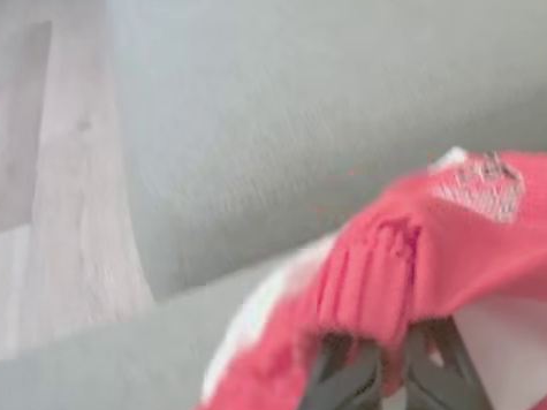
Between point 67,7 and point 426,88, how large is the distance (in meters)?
2.018

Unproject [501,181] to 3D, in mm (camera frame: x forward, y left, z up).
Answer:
(293, -124, 14)

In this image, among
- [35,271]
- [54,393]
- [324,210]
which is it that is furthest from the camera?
[35,271]

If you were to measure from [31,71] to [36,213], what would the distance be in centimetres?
76.5

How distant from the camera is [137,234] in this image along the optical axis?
51.1cm

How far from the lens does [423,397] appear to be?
2.94 inches

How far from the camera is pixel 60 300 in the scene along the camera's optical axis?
93.6 cm

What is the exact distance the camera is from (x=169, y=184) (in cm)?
47.7

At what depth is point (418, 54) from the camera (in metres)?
0.498

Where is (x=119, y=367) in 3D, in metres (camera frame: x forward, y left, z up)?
(0.289, 0.074, -0.080)

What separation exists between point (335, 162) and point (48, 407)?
0.258 meters

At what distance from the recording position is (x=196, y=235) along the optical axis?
452mm

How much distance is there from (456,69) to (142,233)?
0.984 feet

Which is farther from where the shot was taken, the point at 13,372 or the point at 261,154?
the point at 261,154

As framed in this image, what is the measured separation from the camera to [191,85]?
561 mm

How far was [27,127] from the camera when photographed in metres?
1.466

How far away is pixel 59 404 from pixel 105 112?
4.001 feet

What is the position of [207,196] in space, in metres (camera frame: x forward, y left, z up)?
(0.454, 0.048, 0.006)

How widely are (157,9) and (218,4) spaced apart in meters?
0.105

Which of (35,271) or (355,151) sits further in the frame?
(35,271)

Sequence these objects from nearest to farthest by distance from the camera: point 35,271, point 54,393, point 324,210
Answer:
point 54,393, point 324,210, point 35,271

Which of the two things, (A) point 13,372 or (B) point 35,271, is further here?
(B) point 35,271

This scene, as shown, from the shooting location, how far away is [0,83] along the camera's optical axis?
174.3 cm
